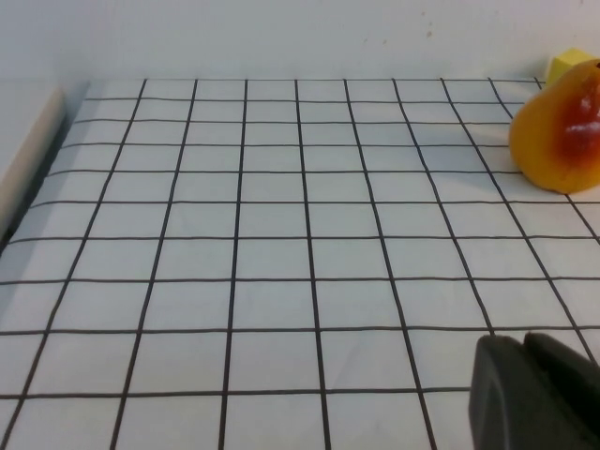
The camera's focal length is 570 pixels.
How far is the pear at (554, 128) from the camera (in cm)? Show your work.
Real size ≈ 7.9 cm
Endpoints: (554, 82), (554, 190)
Apparent size = 190 − 82 = 108 px
Distance from the camera = focal length × real size / apparent size = 570 × 7.9 / 108 = 41.7 cm
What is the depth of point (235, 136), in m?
0.49
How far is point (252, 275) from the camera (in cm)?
35.9
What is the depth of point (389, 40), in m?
0.56
